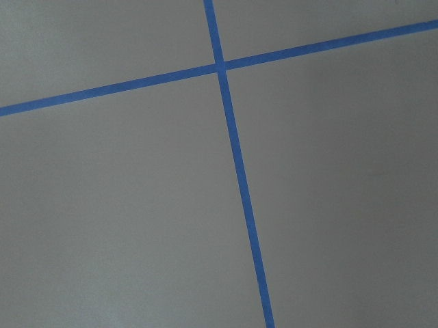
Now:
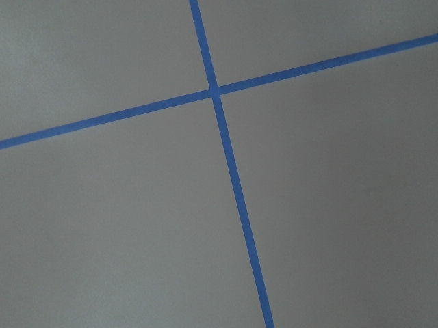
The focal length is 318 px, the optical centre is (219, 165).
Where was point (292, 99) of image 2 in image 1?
[300, 78]
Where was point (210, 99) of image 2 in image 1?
[215, 74]
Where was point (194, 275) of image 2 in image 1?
[191, 254]
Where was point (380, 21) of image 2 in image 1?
[396, 0]
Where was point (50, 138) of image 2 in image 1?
[46, 108]
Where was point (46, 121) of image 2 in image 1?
[43, 90]
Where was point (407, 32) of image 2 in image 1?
[422, 13]
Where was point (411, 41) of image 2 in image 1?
[426, 23]
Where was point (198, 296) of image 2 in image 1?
[195, 276]
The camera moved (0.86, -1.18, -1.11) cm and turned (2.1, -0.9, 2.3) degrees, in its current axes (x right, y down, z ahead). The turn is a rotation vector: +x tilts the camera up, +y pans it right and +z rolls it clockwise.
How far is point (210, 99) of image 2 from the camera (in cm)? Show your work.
In image 1: (215, 74)
Lens distortion: small
With the camera's turn undone = (215, 74) rotated by (-2.1, 0.9, -2.3) degrees = (217, 87)
Shift in y = 87 − 99 = -12 px
Pixels from centre = 87 − 165 = -78 px
Depth = (focal length × move down − pixels from centre × move ahead) / shift = (318 × (-1.18) − (-78) × (-1.11)) / (-12) = (-375.24 − 86.58) / (-12) = -461.82 / (-12) = 38.5 cm
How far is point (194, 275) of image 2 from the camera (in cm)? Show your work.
In image 1: (191, 254)
Lens distortion: small
With the camera's turn undone = (191, 254) rotated by (-2.1, 0.9, -2.3) degrees = (200, 268)
Shift in y = 268 − 275 = -7 px, too small to triangulate
Depth ≈ 38.4 cm
